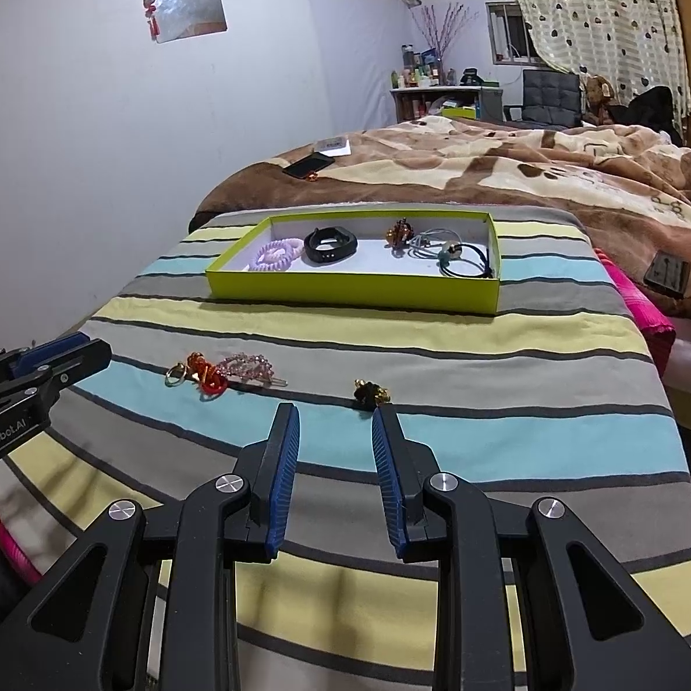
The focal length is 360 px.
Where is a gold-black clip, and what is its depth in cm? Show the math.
Pixel: (372, 393)
Edge pixels: (353, 393), (390, 400)
Size in the image = √((390 − 353)² + (400 − 393)²) = 38 px
Actual size ≈ 2.4 cm
Depth = focal length × actual size / size in the image = 360 × 2.4 / 38 = 22.7 cm
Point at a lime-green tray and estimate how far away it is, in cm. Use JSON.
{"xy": [353, 294], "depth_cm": 30.3}
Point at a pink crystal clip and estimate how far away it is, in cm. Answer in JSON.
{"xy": [248, 368], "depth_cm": 25.9}
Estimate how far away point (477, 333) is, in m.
0.256
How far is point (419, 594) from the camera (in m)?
0.121
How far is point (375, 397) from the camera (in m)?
0.214
